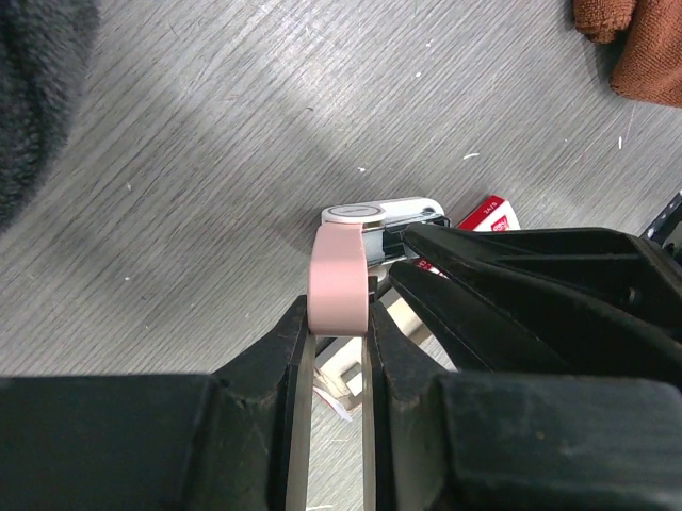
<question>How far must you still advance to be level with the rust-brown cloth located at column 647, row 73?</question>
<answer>4.8 in.</answer>
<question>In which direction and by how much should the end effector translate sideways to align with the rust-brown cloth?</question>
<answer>Right 6.1 in.</answer>
